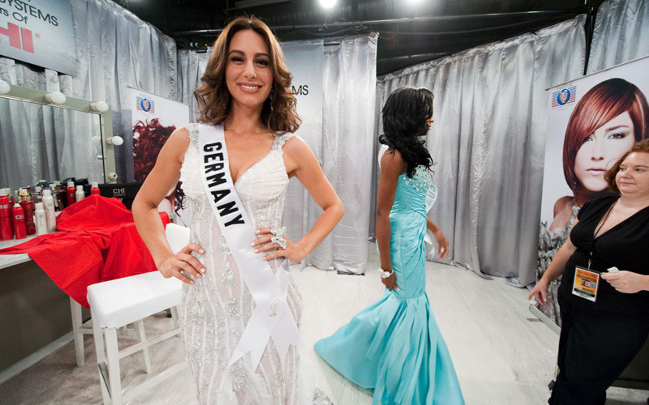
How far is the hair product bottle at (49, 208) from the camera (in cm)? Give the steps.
Edge pixels: (45, 189), (53, 231)
True span ≈ 26.0 cm
Apparent span = sqrt((53 - 45)^2 + (231 - 189)^2) = 43 px
Focal length ≈ 300 px
Depth = focal length * true span / apparent span = 300 * 26.0 / 43 = 181.4 cm
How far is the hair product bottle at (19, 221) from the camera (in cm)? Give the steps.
Edge pixels: (16, 202), (21, 239)
True span ≈ 20.7 cm
Apparent span = sqrt((21 - 16)^2 + (239 - 202)^2) = 37 px
Depth = focal length * true span / apparent span = 300 * 20.7 / 37 = 167.8 cm
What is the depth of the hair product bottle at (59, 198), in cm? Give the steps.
Edge pixels: (58, 184), (61, 210)
True span ≈ 17.9 cm
Apparent span = sqrt((61 - 58)^2 + (210 - 184)^2) = 26 px
Depth = focal length * true span / apparent span = 300 * 17.9 / 26 = 206.5 cm
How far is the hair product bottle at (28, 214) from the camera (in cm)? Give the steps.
Edge pixels: (23, 188), (33, 234)
True span ≈ 27.9 cm
Apparent span = sqrt((33 - 23)^2 + (234 - 188)^2) = 47 px
Depth = focal length * true span / apparent span = 300 * 27.9 / 47 = 178.1 cm
